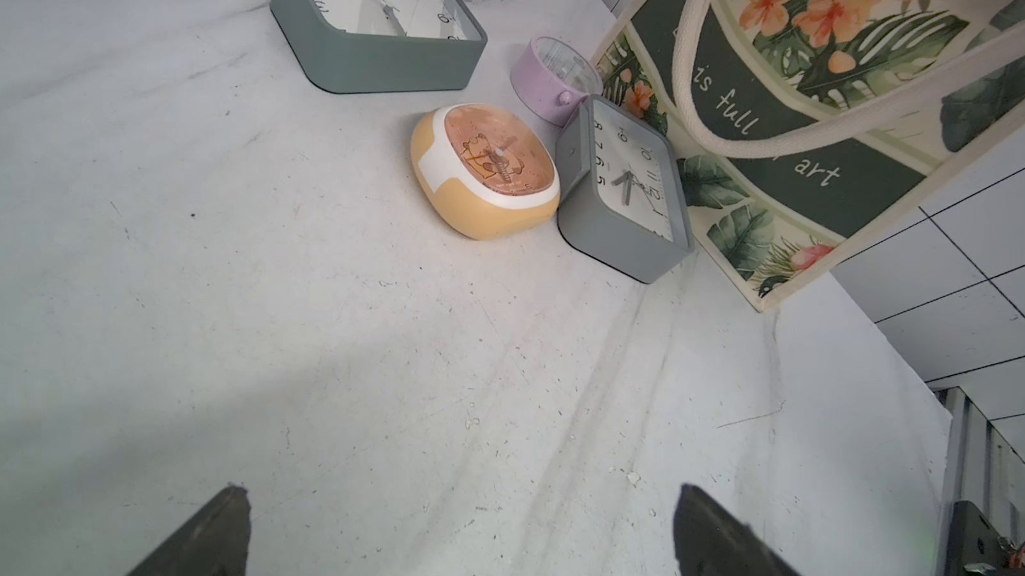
> A list of the two items meant to run from right to left was accidentally written left to right. Which item heads that mistaken list, the sage-green square clock at pixel [380, 16] or the grey clock at pixel [622, 189]?
The sage-green square clock
> After img = np.fliplr(img), which side of the grey clock at pixel [622, 189] is the sage-green square clock at pixel [380, 16] on, right or left?
Right
> If this photo were flipped upside down, would the sage-green square clock at pixel [380, 16] appear above the orange clock at pixel [487, 169]?
No
